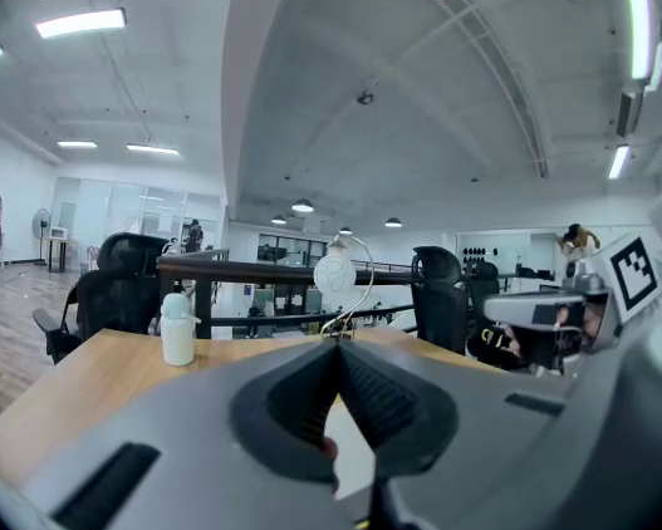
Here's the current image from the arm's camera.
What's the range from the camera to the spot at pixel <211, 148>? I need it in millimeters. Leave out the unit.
3528

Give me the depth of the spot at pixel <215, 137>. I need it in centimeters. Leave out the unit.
324.3

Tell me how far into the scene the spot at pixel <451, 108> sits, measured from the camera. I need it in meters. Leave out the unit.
2.065

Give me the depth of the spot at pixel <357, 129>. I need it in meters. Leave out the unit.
2.910

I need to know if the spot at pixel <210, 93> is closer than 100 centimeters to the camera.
nope

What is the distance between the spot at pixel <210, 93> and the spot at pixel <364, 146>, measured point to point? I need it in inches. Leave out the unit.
120.5

